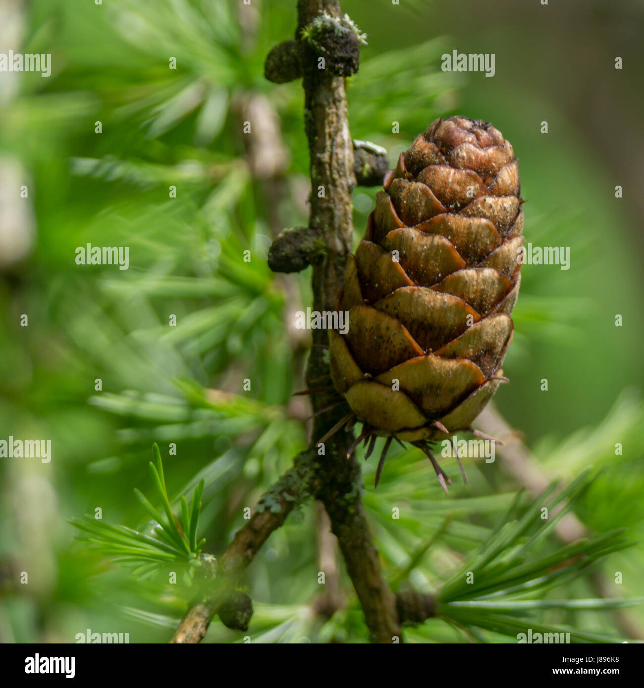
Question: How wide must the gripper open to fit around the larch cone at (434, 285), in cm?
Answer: Approx. 1.8 centimetres.

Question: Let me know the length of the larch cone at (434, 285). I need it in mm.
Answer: Approx. 34 millimetres.

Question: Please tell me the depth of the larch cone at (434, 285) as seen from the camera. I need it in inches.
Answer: Approx. 4.2 inches.

